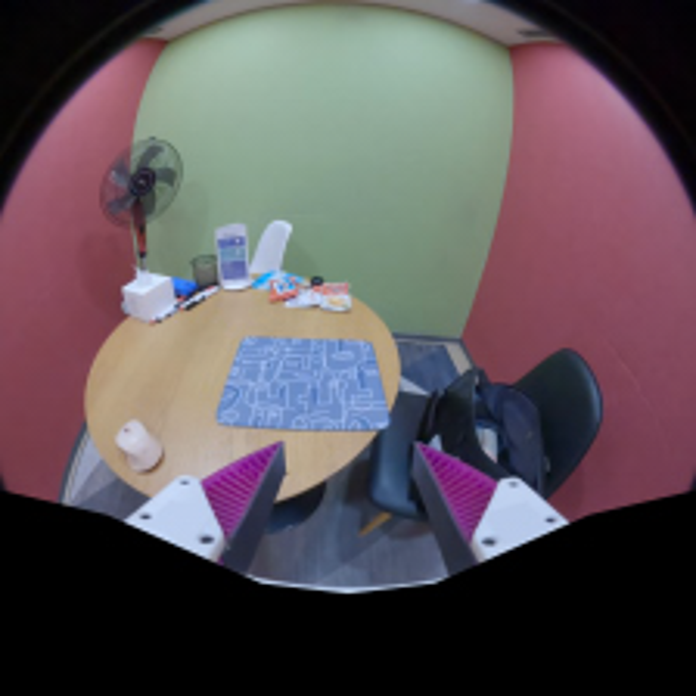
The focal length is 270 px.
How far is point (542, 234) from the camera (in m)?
1.02
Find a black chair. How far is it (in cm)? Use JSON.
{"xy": [573, 408], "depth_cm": 50.8}
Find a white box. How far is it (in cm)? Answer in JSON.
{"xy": [147, 296], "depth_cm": 57.7}
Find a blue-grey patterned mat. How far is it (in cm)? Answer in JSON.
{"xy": [306, 383], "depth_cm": 51.2}
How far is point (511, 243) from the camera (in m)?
1.29
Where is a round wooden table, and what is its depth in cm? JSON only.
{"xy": [156, 389], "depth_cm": 44.1}
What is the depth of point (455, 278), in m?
1.67
